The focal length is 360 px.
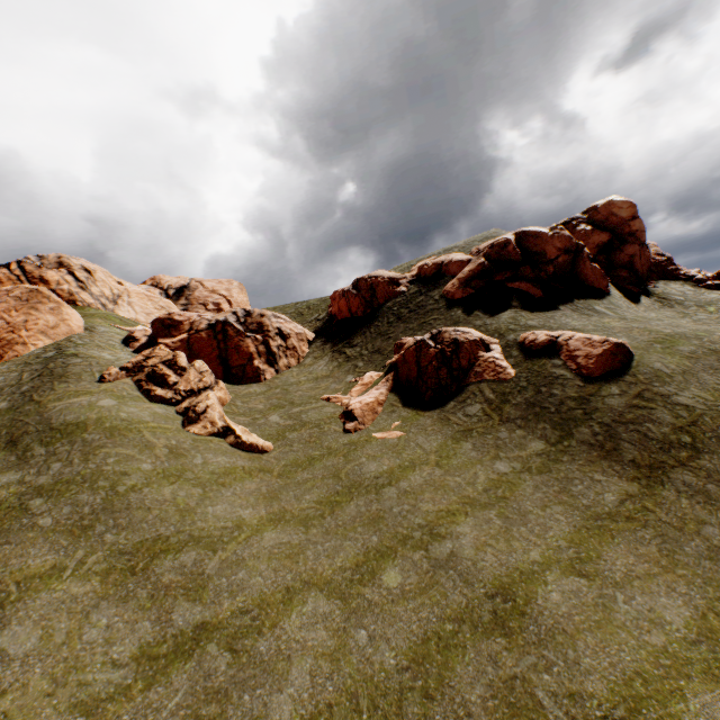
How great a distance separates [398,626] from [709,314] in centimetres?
2927

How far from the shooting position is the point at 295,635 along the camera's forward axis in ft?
31.1

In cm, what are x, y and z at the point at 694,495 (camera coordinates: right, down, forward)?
(1084, 439, 1166)

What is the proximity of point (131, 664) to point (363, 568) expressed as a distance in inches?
249

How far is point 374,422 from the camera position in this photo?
19.6 metres

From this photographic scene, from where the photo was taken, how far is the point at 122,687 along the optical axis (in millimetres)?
8461

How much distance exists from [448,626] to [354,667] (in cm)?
255

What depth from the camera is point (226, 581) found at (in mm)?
10898

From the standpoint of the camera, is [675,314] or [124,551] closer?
[124,551]

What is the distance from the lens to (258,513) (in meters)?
13.5

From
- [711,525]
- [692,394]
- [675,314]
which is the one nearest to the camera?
[711,525]

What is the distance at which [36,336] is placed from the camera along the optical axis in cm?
2470

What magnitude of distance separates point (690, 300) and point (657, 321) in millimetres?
8909

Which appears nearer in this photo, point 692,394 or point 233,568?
point 233,568

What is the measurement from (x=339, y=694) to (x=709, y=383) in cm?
1823

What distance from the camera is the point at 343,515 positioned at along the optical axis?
13422 millimetres

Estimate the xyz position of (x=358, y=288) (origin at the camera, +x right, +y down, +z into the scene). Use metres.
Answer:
(-0.16, -6.70, 33.75)

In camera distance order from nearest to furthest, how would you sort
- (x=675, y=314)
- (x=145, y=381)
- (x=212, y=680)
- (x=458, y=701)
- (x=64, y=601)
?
(x=458, y=701) → (x=212, y=680) → (x=64, y=601) → (x=145, y=381) → (x=675, y=314)

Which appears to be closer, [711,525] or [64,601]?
[64,601]

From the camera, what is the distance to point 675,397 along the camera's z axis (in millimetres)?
14781

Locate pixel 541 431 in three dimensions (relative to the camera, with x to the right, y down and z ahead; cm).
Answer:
(794, 312, 1574)

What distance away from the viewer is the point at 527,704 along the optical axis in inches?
302

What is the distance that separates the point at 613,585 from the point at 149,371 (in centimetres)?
2299
